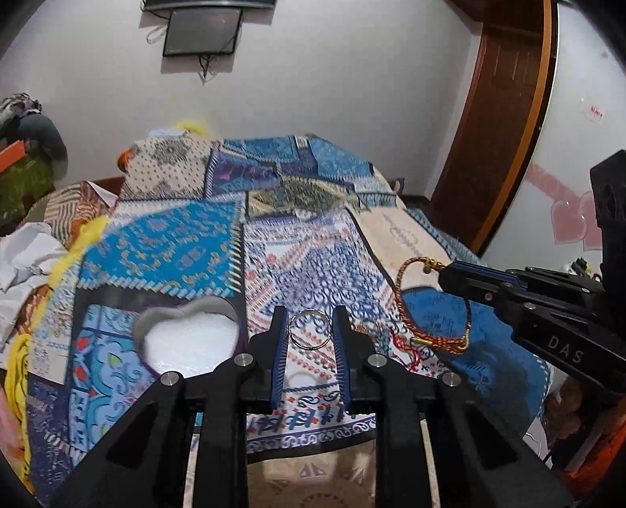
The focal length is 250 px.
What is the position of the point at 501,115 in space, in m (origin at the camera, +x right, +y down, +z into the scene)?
(1.438, -1.050, 1.219)

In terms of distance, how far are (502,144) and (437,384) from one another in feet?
6.55

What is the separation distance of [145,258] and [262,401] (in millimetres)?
269

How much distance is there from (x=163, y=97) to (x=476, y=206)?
2.25 meters

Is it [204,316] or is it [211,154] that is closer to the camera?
[204,316]

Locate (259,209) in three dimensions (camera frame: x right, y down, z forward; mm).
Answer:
(-100, -83, 444)

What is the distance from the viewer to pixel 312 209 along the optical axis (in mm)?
456

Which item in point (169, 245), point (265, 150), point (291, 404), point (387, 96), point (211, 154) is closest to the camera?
point (291, 404)

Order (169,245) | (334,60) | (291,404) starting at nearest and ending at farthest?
(291,404)
(169,245)
(334,60)

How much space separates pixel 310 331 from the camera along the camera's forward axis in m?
0.20

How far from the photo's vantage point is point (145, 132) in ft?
3.44

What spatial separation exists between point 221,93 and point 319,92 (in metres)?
0.60

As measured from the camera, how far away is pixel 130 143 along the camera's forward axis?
3.407 ft

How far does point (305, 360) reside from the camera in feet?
0.58

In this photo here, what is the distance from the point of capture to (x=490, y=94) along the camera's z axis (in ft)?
4.16

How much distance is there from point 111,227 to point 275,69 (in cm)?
125.6

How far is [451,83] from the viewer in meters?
1.47

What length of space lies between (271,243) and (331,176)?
46.2 centimetres

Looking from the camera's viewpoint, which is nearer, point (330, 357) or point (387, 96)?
point (330, 357)

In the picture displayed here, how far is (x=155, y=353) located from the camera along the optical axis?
0.534ft

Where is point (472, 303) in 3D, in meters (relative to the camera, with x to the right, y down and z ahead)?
(0.194, 0.060, 0.249)

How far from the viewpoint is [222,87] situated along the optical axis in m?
1.07

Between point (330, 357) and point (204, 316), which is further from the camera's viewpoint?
point (204, 316)
